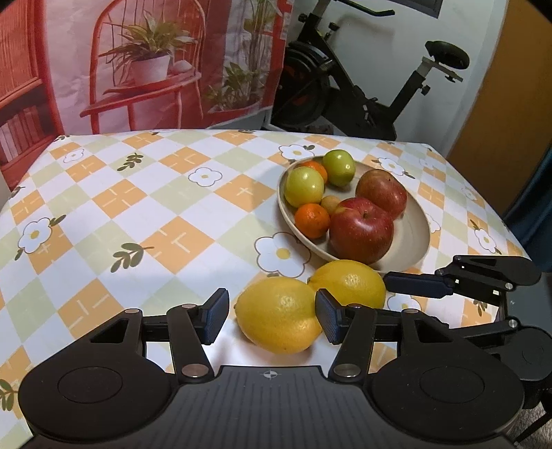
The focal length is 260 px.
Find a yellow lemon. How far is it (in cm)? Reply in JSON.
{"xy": [275, 309], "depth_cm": 16.2}
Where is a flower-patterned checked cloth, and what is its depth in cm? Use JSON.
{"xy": [148, 220], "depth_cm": 25.9}
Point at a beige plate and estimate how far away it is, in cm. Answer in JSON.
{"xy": [409, 248], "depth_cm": 27.7}
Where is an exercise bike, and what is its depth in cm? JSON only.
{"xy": [305, 95], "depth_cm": 120.3}
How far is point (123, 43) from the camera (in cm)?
47.6
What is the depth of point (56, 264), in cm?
19.8
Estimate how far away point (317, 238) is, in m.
0.270
